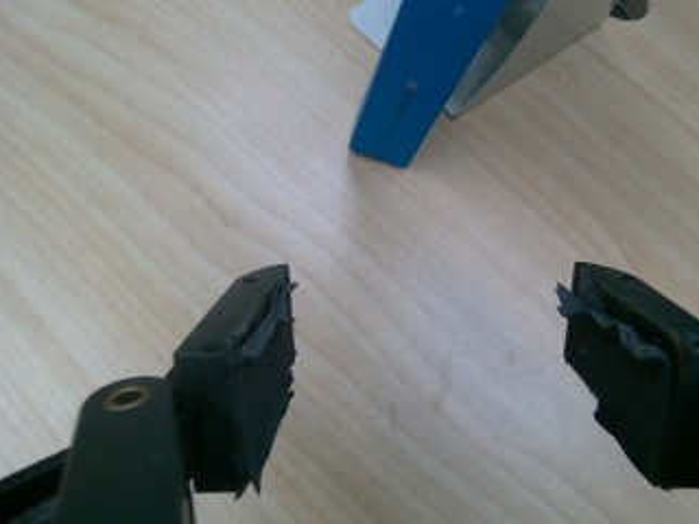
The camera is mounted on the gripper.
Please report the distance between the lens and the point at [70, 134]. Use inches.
7.9

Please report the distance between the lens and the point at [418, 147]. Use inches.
7.9

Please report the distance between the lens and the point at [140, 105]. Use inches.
8.3

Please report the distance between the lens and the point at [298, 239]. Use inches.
7.6

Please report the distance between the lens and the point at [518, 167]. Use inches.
8.8

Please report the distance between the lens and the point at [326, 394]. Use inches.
6.8

